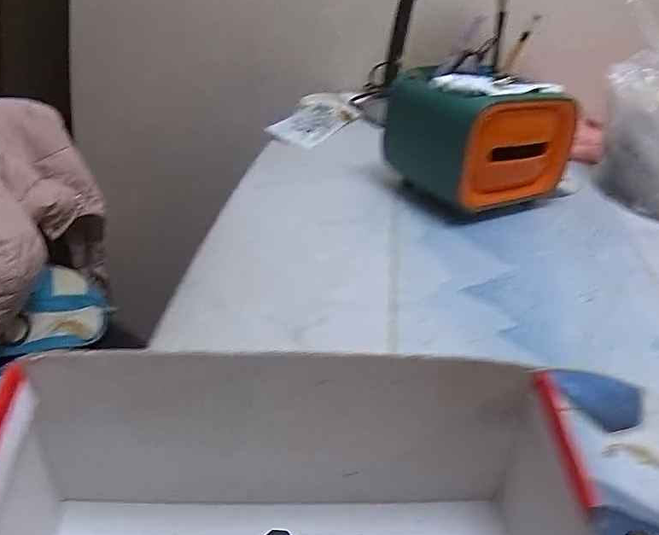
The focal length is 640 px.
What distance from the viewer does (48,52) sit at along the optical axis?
7.889 feet

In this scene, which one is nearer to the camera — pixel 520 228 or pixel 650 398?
pixel 650 398

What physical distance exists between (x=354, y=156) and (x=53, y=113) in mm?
538

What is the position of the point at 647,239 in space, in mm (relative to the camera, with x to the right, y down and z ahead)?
(382, -45, 713)

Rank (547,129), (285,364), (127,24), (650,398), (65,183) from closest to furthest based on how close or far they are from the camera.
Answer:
(285,364)
(650,398)
(547,129)
(65,183)
(127,24)

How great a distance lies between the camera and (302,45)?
3.657 feet

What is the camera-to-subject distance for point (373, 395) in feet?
1.054

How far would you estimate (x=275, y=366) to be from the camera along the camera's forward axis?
12.28 inches

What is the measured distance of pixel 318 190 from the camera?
29.06 inches

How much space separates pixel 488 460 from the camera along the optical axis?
34.5 centimetres

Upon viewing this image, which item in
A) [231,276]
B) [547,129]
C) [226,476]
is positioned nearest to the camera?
[226,476]

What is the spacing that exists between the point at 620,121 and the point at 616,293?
29.5 cm

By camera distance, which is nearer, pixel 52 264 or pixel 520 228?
pixel 520 228

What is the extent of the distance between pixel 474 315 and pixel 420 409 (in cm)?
23.3

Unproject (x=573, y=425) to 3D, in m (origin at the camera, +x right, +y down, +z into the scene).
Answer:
(0.175, 0.112, 0.428)

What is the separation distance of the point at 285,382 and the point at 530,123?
47.9cm

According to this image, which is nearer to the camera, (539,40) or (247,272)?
(247,272)

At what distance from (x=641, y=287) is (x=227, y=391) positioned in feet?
1.569

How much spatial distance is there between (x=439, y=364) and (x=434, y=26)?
2.976 ft

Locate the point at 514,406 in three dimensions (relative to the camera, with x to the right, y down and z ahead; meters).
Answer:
(0.098, 0.073, 0.325)

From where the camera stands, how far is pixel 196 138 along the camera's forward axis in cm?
122.3

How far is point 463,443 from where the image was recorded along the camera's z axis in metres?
0.337

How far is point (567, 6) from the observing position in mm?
1017
